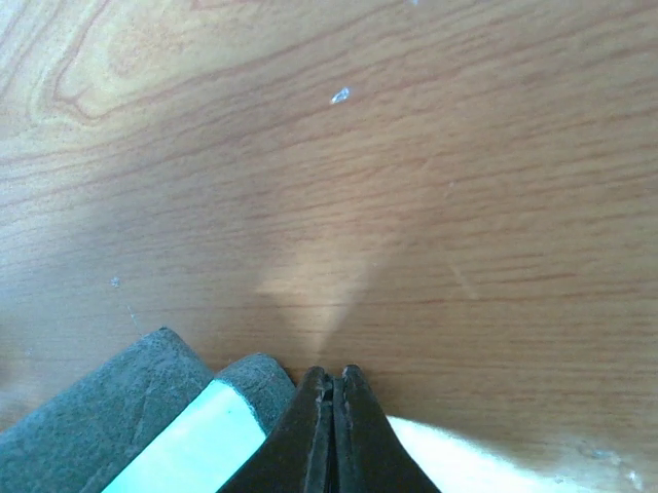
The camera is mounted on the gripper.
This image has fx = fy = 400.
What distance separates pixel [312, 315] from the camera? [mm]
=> I'd estimate 97 mm.
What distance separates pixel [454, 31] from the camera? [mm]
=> I'd estimate 67 mm.
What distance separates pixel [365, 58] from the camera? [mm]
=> I'd estimate 76 mm.
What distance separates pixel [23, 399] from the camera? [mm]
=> I'd estimate 204 mm.
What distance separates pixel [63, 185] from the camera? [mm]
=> I'd estimate 138 mm.
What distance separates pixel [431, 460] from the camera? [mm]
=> I'd estimate 91 mm.
